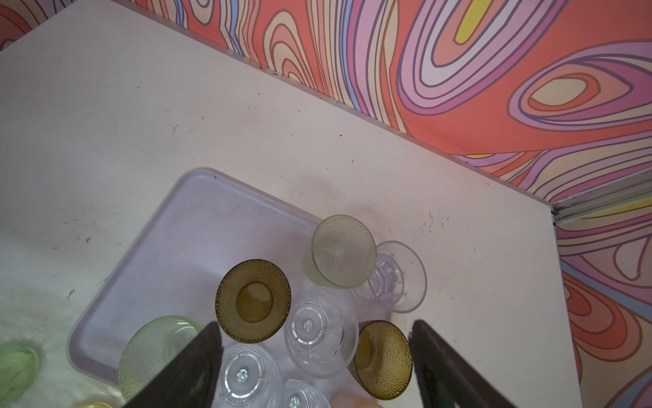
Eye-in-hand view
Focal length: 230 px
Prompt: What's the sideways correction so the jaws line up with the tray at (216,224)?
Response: Left: 6.1 in

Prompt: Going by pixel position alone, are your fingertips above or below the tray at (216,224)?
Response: Below

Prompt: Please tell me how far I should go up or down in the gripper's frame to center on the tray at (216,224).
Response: Down: 3.8 in

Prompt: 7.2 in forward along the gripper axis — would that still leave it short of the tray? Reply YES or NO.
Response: YES

